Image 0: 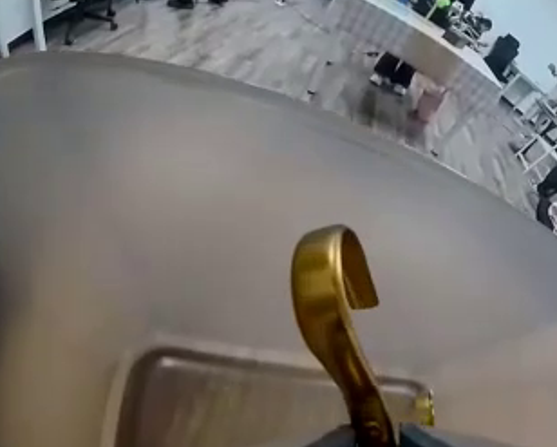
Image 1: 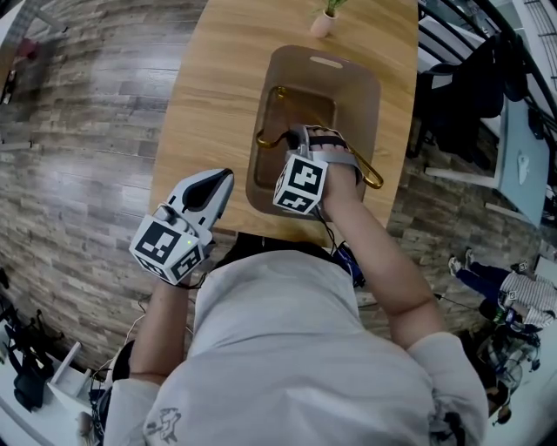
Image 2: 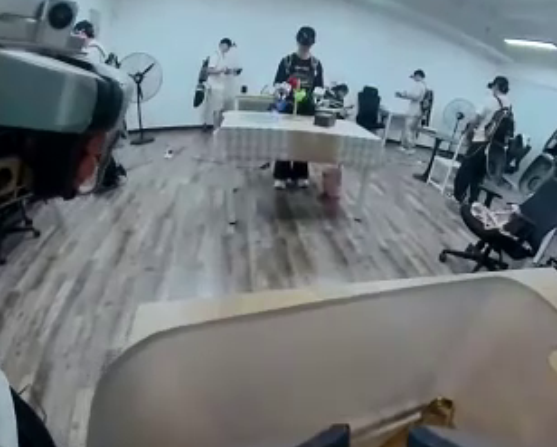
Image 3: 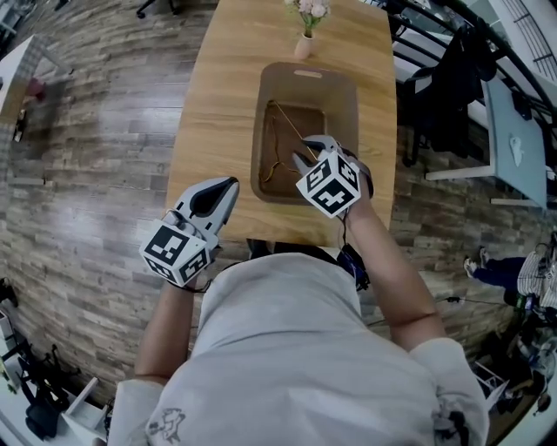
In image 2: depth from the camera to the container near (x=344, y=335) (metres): 0.19
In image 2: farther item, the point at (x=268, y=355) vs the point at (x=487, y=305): point at (x=487, y=305)
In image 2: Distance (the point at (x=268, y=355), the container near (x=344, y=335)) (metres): 0.06
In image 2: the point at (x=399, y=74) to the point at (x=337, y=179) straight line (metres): 3.56
